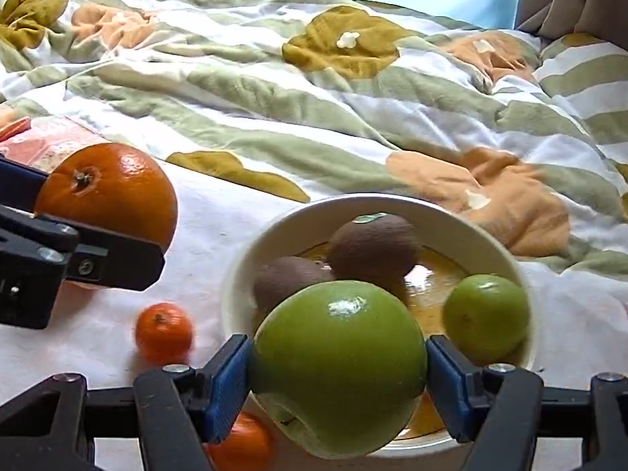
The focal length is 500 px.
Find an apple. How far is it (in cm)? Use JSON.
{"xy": [338, 368], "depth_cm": 11.8}
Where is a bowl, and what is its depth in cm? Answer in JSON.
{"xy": [254, 257], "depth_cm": 32.9}
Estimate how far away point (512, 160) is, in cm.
76.8
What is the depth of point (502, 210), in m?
0.675
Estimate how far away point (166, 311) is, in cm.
29.2
